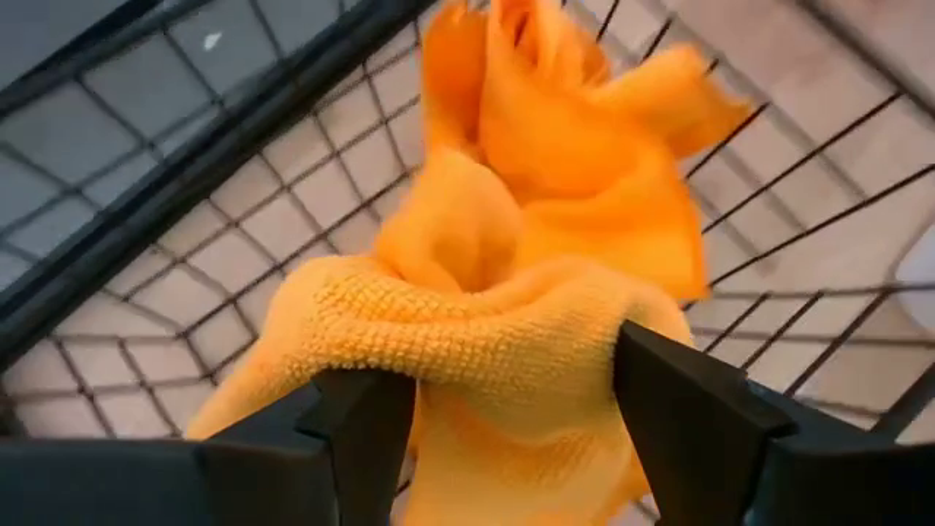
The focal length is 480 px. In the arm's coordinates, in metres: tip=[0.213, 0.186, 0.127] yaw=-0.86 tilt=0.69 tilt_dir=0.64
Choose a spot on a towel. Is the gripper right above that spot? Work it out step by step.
Towel: pixel (536, 247)
Where the gripper would land: (514, 350)
Gap right in the image ≈ 0.025 m
Gap up in the image ≈ 0.061 m
Image right, in the arm's axes = (cos(yaw), sin(yaw)) = (cos(-0.86), sin(-0.86)) = (0.652, -0.758)
Image up, in the arm's axes = (-sin(yaw), cos(yaw)) = (0.758, 0.652)
Move = gap right × image right + gap up × image up = 0.025 × (0.652, -0.758) + 0.061 × (0.758, 0.652) = (0.063, 0.021) m
Goal = tip + move = (0.213, 0.186) + (0.063, 0.021) = (0.276, 0.207) m
Distance to move = √(0.063² + 0.021²) = 0.066 m
Lined up (within 0.02 m)? 0.066 ≥ 0.02, so no
